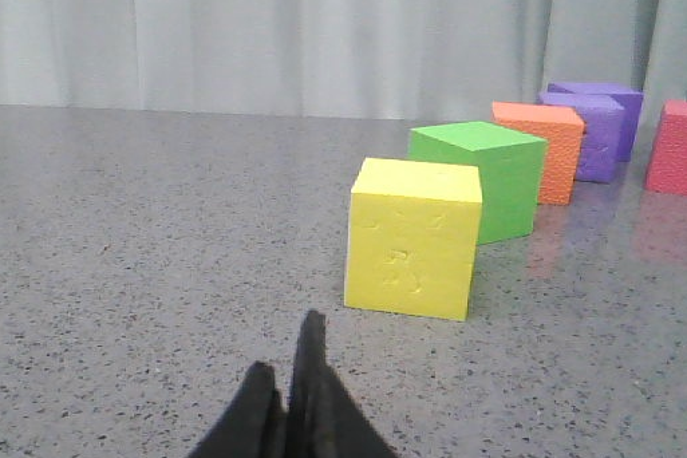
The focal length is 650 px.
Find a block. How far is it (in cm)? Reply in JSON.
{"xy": [414, 210], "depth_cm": 30.3}
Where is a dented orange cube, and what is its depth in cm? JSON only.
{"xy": [557, 125], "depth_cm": 45.9}
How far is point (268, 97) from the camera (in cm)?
74.7
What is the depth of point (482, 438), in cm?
24.2
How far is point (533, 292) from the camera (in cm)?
35.2
